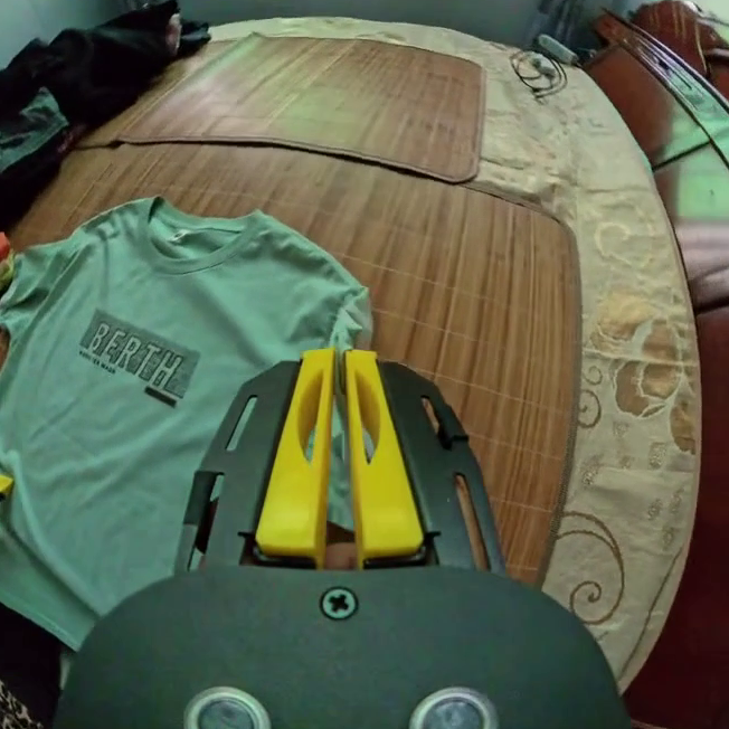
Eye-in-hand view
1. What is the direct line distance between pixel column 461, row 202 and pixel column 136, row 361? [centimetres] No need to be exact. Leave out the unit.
51
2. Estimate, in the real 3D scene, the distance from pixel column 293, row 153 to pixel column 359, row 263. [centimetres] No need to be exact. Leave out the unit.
26
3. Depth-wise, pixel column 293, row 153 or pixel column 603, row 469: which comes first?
pixel column 603, row 469
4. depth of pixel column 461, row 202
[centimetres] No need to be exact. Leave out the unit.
43
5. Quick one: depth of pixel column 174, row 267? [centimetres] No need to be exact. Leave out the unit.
37
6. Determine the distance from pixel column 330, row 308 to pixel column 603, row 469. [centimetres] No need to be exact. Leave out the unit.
39
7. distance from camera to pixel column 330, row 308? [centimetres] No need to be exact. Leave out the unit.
36
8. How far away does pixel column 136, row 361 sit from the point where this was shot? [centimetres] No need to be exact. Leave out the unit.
33
